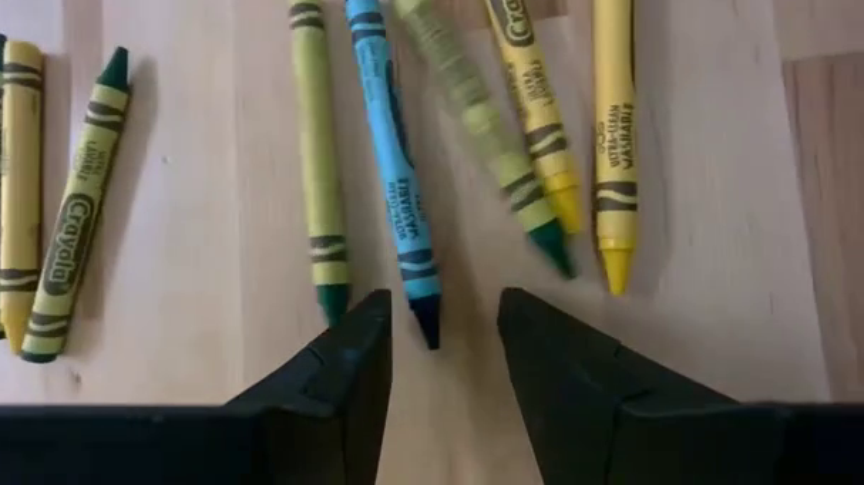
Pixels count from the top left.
Tallying items from right to left across the image, does the blue crayon @ [362, 3] get tallied before the olive-yellow crayon @ [106, 110]?
yes

Suppose the blue crayon @ [362, 3] is moved to where the olive-yellow crayon @ [106, 110] now sits. Which way does it go in the image, right or left?
left

After turning the picture upside down, would the blue crayon @ [362, 3] end up nearer the bottom edge than the olive-yellow crayon @ [106, 110]?
yes

